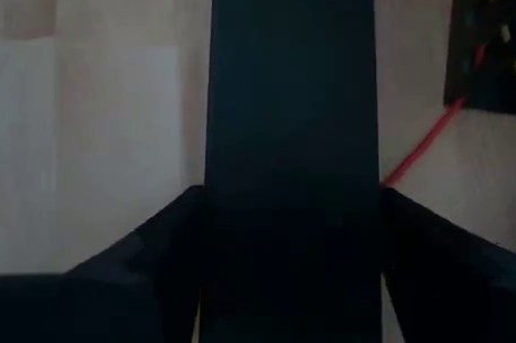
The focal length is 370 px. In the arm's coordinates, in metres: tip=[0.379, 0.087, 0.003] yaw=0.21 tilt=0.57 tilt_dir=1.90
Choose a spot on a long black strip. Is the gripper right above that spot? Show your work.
Long black strip: at (292, 291)
Spot straight below the gripper: (292, 205)
Offset right in the image ≈ -0.001 m
Offset up in the image ≈ -0.023 m
Image right, in the arm's axes = (cos(yaw), sin(yaw)) = (cos(0.21), sin(0.21)) = (0.978, 0.208)
Image up, in the arm's axes = (-sin(yaw), cos(yaw)) = (-0.208, 0.978)
Move = offset right × image right + offset up × image up = -0.001 × (0.978, 0.208) + (-0.023) × (-0.208, 0.978) = (0.004, -0.023) m
Goal = tip + move = (0.379, 0.087) + (0.004, -0.023) = (0.383, 0.064) m
Distance to move = √(0.004² + (-0.023)²) = 0.023 m
Lined up (within 0.02 m)? 0.023 ≥ 0.02, so no
